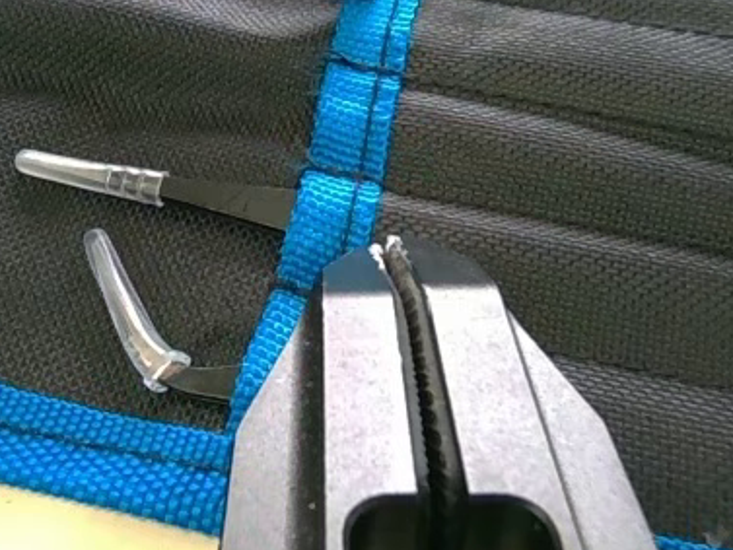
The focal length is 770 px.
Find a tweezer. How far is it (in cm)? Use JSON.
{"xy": [263, 206], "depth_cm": 11.8}
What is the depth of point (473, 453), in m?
0.06
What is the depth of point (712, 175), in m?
0.12
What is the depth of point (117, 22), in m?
0.13
